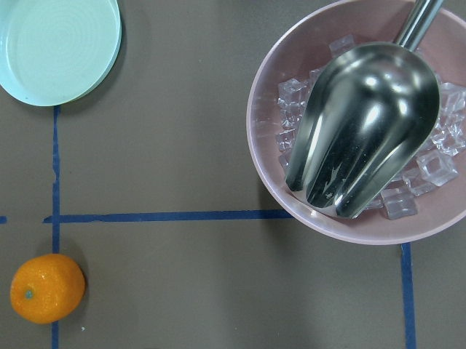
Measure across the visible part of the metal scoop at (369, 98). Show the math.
Real size ≈ 9.6 cm
Endpoints: (326, 66), (424, 140)
Size in the image = √((424 − 326)² + (140 − 66)²) = 123 px
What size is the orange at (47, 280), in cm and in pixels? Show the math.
Real size ≈ 7.2 cm
Endpoints: (47, 254), (47, 323)
Size in the image = 323 − 254 = 69 px
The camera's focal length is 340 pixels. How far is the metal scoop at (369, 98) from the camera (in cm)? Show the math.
Distance = focal length × real size / size in the image = 340 × 9.6 / 123 = 26.5 cm
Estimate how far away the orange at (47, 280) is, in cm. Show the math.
Distance = focal length × real size / size in the image = 340 × 7.2 / 69 = 35.5 cm
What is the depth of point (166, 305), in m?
0.384
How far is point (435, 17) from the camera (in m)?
0.252
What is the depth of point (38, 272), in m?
0.361
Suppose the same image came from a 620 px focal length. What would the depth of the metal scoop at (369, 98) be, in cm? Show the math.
Distance = focal length × real size / size in the image = 620 × 9.6 / 123 = 48.4 cm
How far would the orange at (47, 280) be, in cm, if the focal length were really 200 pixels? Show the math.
Distance = focal length × real size / size in the image = 200 × 7.2 / 69 = 20.9 cm
